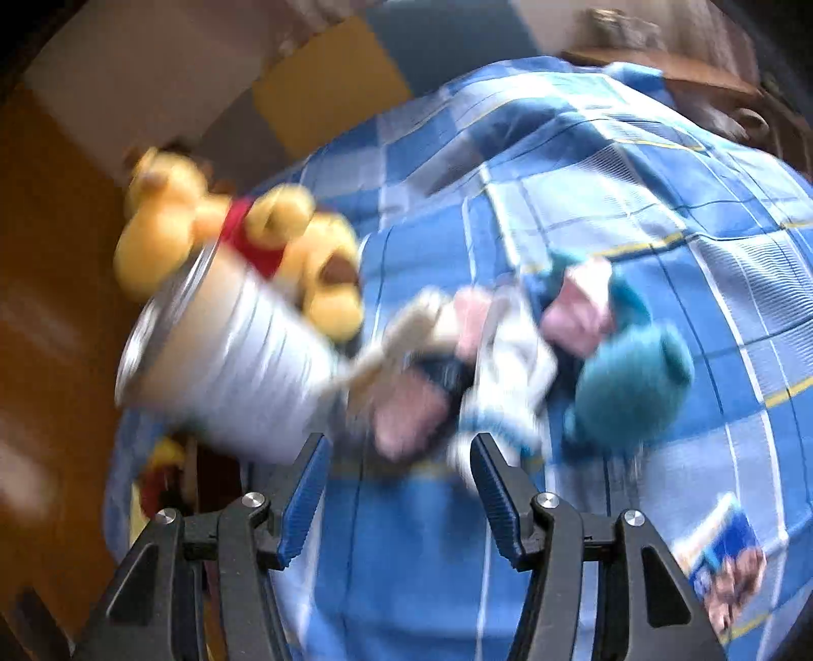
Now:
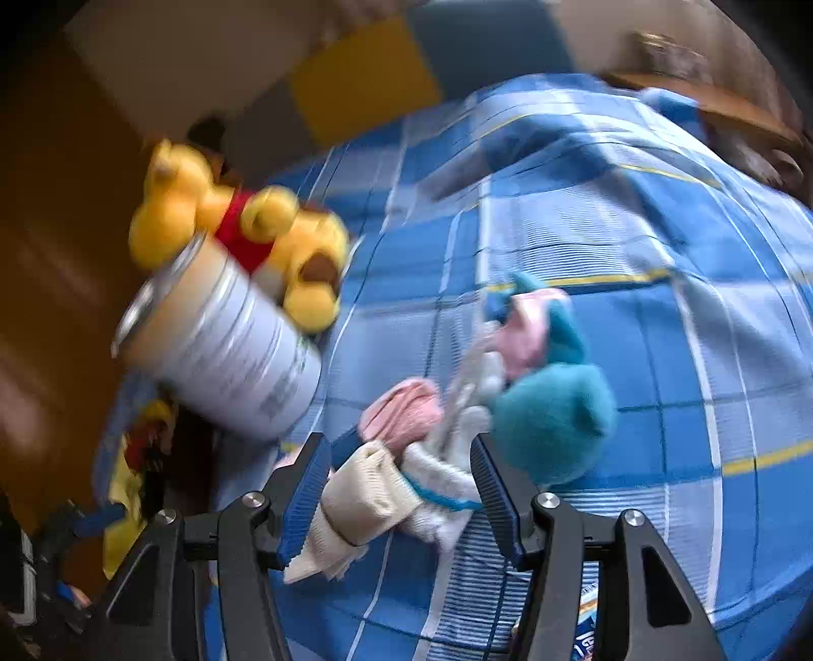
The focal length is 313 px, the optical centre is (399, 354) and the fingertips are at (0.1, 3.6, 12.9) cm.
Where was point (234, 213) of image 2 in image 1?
[235, 221]
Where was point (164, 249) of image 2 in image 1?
[159, 268]
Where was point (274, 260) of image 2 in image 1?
[287, 267]
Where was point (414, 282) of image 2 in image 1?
[439, 274]
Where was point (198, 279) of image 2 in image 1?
[217, 290]
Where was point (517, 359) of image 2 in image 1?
[586, 329]
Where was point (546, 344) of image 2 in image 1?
[614, 310]
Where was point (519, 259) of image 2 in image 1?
[543, 238]
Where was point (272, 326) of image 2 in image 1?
[304, 336]
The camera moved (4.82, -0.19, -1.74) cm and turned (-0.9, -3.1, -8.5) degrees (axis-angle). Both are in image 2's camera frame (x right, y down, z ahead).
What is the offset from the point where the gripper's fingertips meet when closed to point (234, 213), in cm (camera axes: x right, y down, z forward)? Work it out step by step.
In image 1: (235, 221)
Lens distortion: too large to triangulate
Depth by eye ≈ 24.2 cm
Right of the camera ≈ -15.5 cm
Down from the camera ≈ -13.2 cm
From the fingertips = (right, down, depth) − fingertips = (-15.5, -13.2, 24.2) − (0.1, 3.6, 12.9) = (-15.6, -16.8, 11.3) cm
Between the fingers? no
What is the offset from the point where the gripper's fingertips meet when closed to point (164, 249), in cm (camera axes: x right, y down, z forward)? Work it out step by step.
In image 1: (159, 268)
Lens distortion: too large to triangulate
Depth by eye ≈ 21.4 cm
Right of the camera ≈ -21.4 cm
Down from the camera ≈ -9.6 cm
From the fingertips = (right, down, depth) − fingertips = (-21.4, -9.6, 21.4) − (0.1, 3.6, 12.9) = (-21.5, -13.2, 8.5) cm
Between the fingers? no
